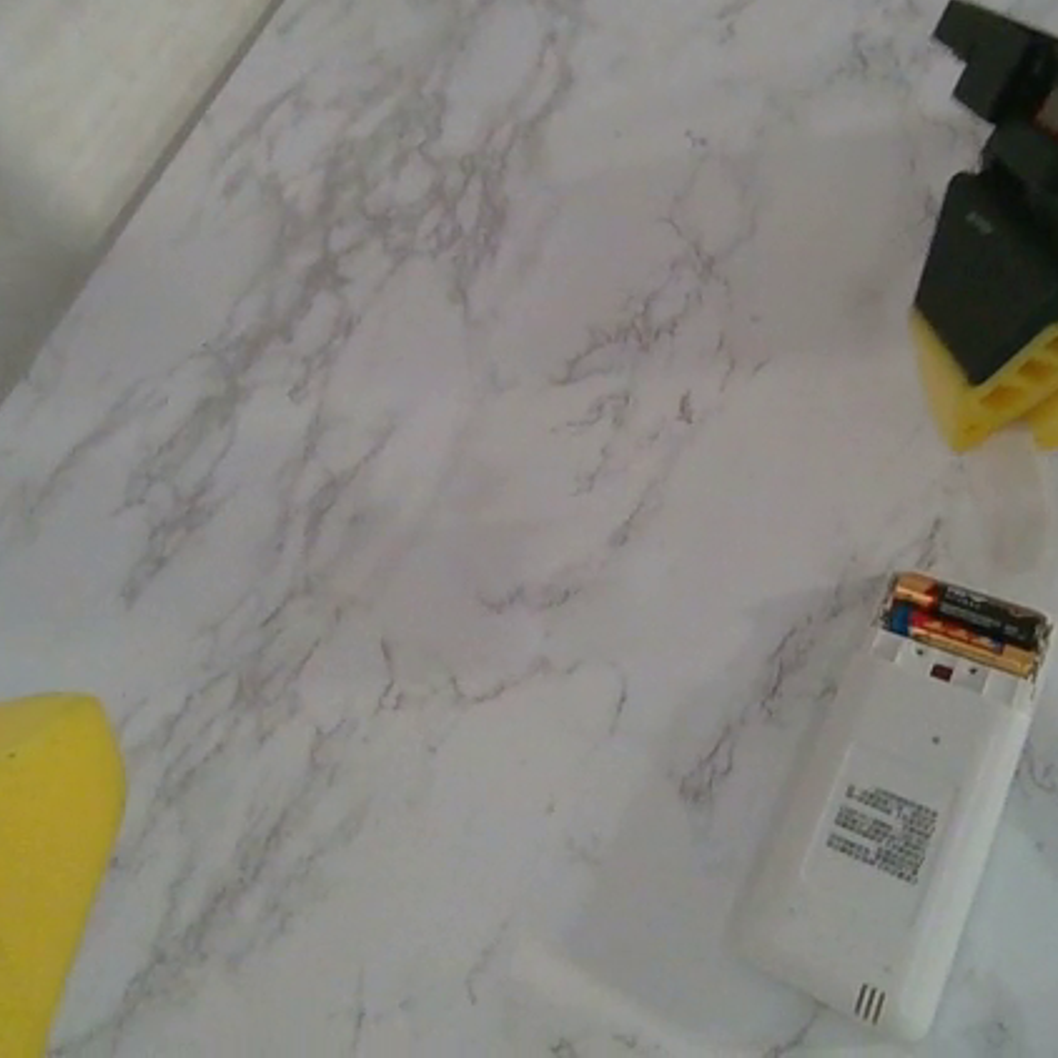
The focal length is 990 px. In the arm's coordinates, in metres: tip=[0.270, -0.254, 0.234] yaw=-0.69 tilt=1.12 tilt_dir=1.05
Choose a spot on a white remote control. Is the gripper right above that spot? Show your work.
White remote control: at (896, 833)
Spot straight below the gripper: (865, 965)
Error right in the picture: about 0.012 m
Error up in the picture: about 0.032 m
Picture right, in the arm's axes = (cos(yaw), sin(yaw)) = (cos(-0.69), sin(-0.69)) = (0.771, -0.637)
Picture up, in the arm's axes = (-sin(yaw), cos(yaw)) = (0.637, 0.771)
Move = error right * picture right + error up * picture up = 0.012 * (0.771, -0.637) + 0.032 * (0.637, 0.771) = (0.030, 0.017) m
New position = tip + move = (0.270, -0.254) + (0.030, 0.017) = (0.300, -0.237) m
Length of the move = sqrt(0.030^2 + 0.017^2) = 0.034 m
Lined up (within 0.02 m)? 0.034 >= 0.02, so no
